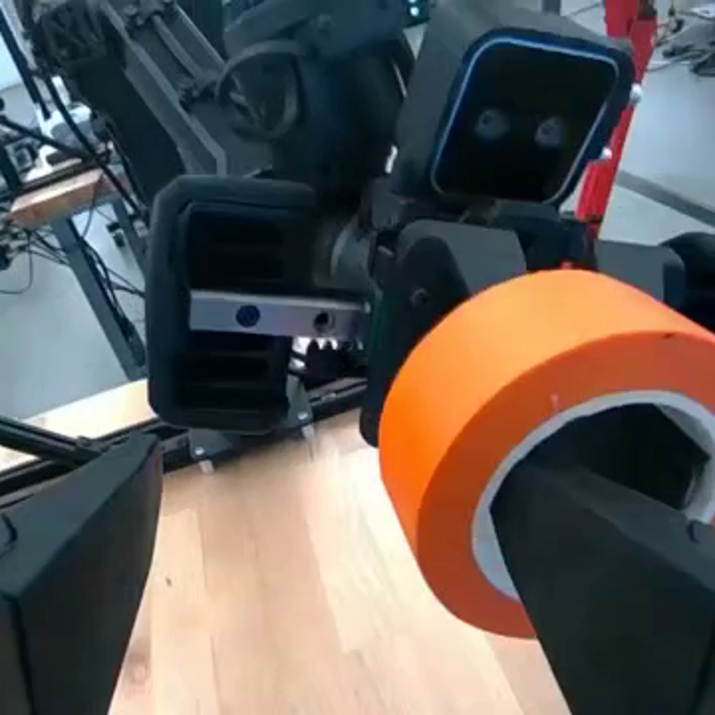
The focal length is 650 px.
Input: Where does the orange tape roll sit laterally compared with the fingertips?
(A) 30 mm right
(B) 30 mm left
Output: (A)
